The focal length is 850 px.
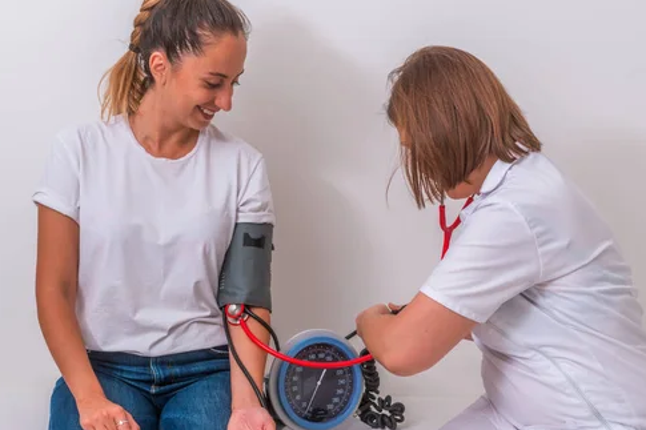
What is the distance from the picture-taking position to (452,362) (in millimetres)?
2006

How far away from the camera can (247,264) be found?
160 centimetres

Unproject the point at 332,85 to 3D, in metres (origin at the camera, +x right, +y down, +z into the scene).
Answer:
(0.02, -0.28, 1.85)

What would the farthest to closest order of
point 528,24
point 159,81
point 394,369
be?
point 528,24 > point 159,81 > point 394,369

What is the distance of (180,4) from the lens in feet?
5.03

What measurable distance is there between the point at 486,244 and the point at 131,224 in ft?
2.19

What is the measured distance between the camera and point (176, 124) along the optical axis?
1.60 m

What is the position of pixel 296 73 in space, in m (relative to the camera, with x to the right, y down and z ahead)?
(-0.06, -0.31, 1.84)

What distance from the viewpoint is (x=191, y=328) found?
1591 millimetres

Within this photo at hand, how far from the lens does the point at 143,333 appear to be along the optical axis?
5.16 ft

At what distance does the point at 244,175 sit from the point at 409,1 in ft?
1.78

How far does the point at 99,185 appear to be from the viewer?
1546 millimetres

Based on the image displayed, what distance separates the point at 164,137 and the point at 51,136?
0.33 m

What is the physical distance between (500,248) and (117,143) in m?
0.75

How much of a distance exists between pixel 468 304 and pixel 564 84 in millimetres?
817

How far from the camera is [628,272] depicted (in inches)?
53.4

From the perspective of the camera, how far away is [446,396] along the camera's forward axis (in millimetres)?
1987

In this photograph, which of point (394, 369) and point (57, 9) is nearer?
point (394, 369)

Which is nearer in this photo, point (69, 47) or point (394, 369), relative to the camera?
point (394, 369)

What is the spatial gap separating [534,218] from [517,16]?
0.75 meters

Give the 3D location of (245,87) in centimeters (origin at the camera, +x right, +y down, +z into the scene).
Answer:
(-17, -28, 185)

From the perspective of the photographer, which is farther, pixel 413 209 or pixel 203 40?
pixel 413 209

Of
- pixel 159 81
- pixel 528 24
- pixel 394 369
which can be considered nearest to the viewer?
pixel 394 369
